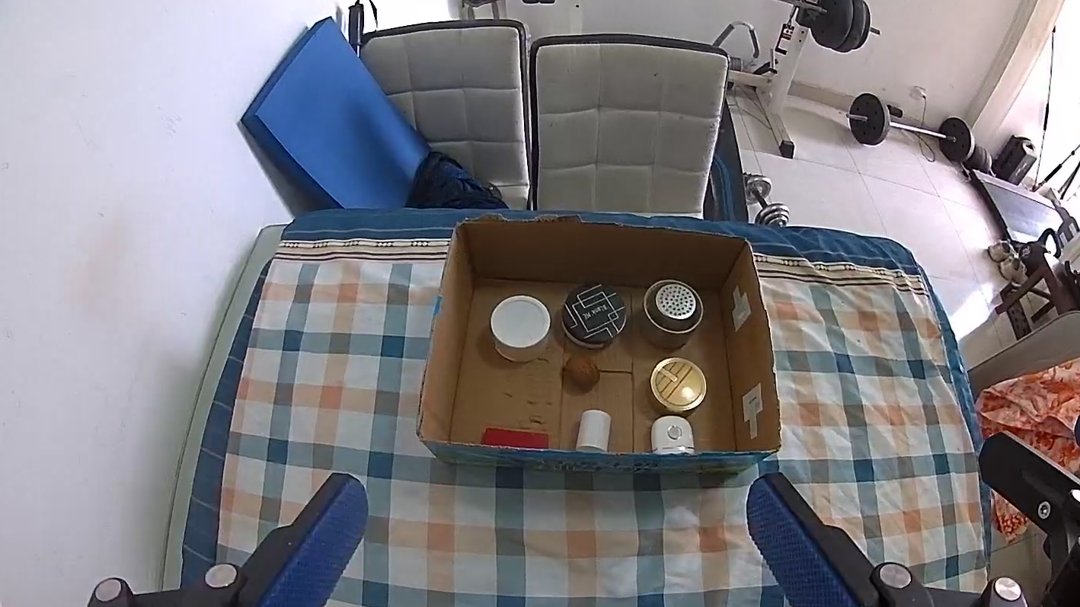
I need the small white tube at the barbell rack @ [811, 14]. Do I move it left or right in the picture? right
To get the cardboard box @ [762, 372] to the horizontal middle of the wrist-camera image, which way does it need to be moved sideways? left
Is the black lidded tin @ [595, 314] less than 4.6 cm wide from edge to edge? Answer yes or no. no
